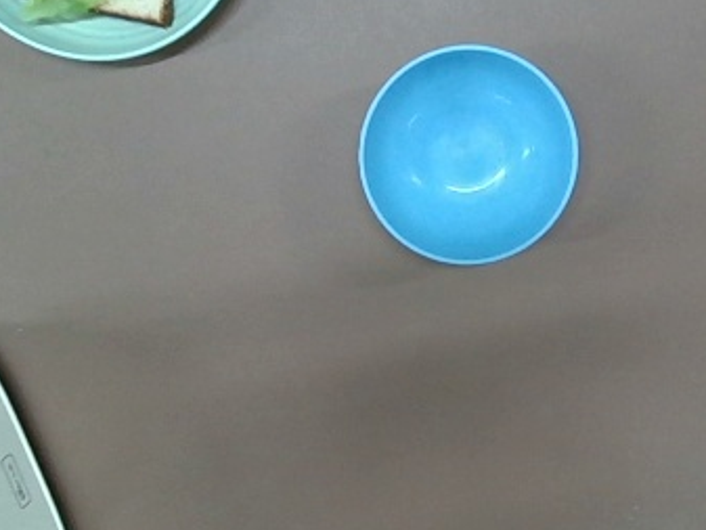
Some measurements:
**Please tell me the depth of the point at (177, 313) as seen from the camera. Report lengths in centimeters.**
59.2 cm

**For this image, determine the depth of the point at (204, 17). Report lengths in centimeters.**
54.5 cm

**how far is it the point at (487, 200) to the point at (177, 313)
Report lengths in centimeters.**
23.3 cm

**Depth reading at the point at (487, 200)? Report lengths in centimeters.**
53.8 cm

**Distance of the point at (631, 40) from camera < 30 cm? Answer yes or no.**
no

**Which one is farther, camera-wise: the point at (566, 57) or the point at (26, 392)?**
the point at (26, 392)

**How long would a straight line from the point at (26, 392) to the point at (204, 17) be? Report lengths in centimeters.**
29.8 cm

